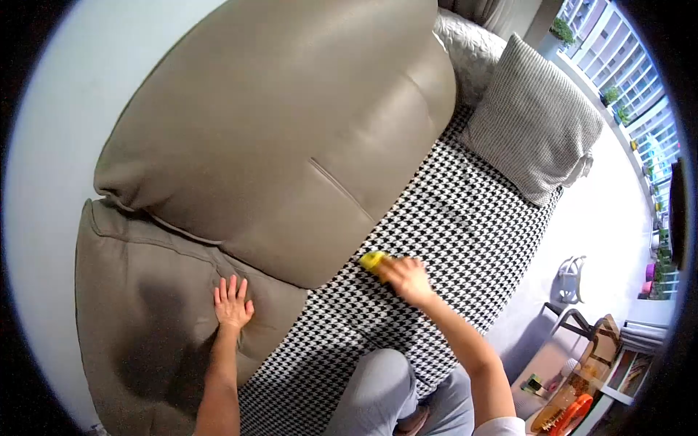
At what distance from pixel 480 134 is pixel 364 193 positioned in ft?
1.28

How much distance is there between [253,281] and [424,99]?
1.956 feet

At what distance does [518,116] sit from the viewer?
1.331 ft

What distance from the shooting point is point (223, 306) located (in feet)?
1.53

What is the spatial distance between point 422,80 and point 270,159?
0.40 metres

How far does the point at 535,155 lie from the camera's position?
1.368 ft

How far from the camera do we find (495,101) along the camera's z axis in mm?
445

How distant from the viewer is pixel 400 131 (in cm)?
45.1

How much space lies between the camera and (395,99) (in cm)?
42.1

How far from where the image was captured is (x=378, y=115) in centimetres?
41.7

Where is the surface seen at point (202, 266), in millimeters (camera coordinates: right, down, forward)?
(-295, 109, 390)

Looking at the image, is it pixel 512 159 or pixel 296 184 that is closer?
pixel 296 184

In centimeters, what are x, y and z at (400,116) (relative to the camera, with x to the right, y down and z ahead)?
(12.1, -21.0, 43.8)

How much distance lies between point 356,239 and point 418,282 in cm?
18.0

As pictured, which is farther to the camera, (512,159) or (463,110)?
(463,110)

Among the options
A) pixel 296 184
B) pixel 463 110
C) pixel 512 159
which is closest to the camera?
pixel 296 184

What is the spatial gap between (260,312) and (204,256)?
215mm

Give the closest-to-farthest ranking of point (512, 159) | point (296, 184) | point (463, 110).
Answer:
point (296, 184) < point (512, 159) < point (463, 110)

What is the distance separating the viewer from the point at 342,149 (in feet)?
1.35

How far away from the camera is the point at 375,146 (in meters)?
0.43

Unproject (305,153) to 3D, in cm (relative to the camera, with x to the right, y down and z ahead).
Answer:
(-7.1, -11.3, 39.9)

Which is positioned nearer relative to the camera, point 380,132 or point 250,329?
point 380,132

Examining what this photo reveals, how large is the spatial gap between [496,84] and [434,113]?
21.4cm
